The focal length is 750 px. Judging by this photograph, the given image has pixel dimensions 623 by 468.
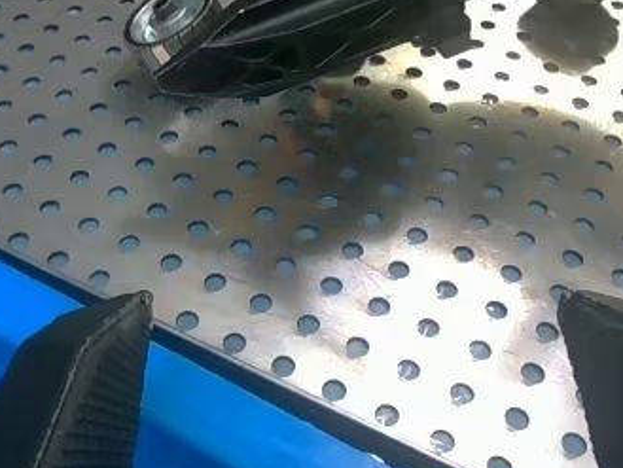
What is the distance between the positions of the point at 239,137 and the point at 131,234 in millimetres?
55

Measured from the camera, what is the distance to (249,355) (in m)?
0.198

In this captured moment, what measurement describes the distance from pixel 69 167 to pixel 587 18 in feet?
0.725

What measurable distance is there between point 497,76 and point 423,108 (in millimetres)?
39

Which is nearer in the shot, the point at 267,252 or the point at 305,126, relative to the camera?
the point at 267,252

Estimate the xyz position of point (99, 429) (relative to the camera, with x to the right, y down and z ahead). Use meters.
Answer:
(-0.023, 0.022, 0.081)

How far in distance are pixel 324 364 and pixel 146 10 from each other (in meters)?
0.148

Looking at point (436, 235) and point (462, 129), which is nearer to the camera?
point (436, 235)

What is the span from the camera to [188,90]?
0.218m

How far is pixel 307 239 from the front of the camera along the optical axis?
22.7 centimetres

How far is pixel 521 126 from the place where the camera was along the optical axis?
0.269 metres

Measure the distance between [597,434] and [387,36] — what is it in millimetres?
151

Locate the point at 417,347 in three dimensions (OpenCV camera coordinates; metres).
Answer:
(0.029, 0.031, 0.205)

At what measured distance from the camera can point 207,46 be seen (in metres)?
0.206

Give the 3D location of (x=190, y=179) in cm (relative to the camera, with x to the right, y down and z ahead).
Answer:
(-3.9, -1.7, 24.2)

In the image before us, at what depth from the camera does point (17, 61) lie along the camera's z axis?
0.915ft

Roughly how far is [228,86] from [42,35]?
115 mm

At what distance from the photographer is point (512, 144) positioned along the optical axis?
262 mm

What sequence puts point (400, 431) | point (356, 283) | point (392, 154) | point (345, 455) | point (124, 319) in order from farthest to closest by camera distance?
1. point (392, 154)
2. point (356, 283)
3. point (400, 431)
4. point (345, 455)
5. point (124, 319)

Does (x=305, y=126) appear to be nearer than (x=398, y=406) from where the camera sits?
No

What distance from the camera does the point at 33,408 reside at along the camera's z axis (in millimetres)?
71

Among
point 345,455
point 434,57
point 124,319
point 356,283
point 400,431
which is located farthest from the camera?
point 434,57

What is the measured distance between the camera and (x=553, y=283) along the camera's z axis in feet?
0.728
